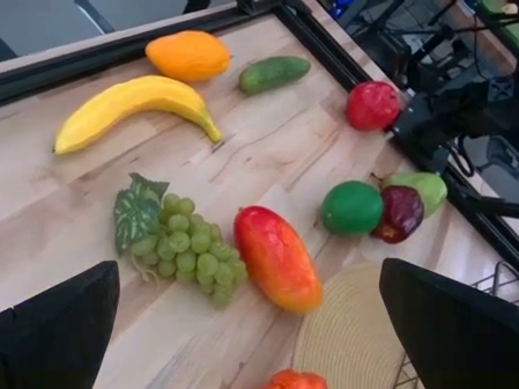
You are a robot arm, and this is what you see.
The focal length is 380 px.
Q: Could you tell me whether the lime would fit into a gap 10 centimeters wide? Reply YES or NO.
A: YES
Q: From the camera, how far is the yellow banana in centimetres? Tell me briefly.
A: Somewhere near 40 centimeters.
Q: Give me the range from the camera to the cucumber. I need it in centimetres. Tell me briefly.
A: I'd estimate 54 centimeters.
